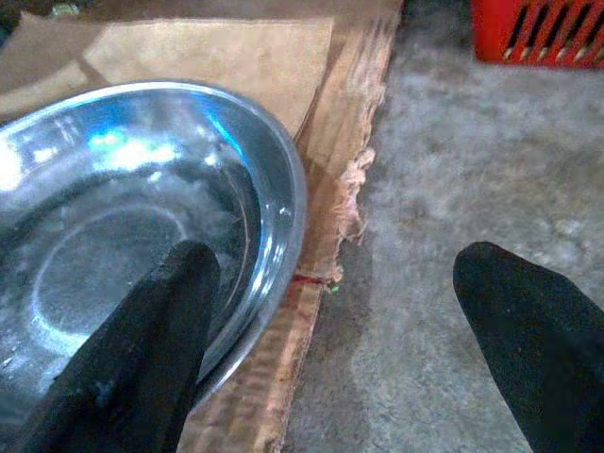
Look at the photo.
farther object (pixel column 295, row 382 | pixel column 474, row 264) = pixel column 295, row 382
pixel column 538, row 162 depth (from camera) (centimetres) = 17.5
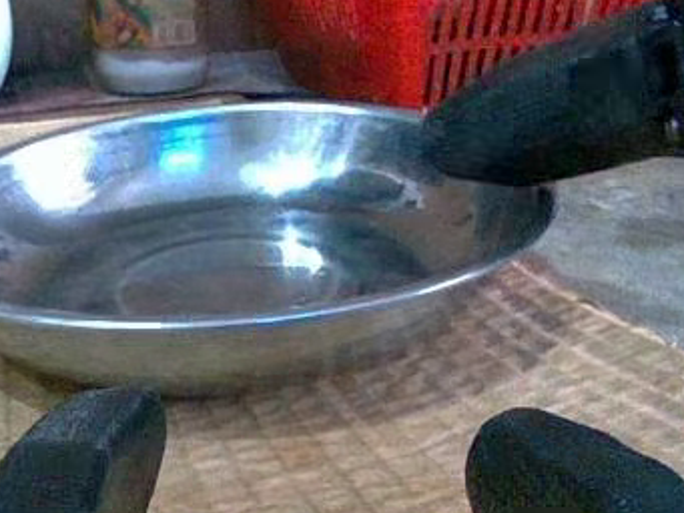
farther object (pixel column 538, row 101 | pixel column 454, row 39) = pixel column 454, row 39
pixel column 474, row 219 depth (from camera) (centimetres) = 21.6
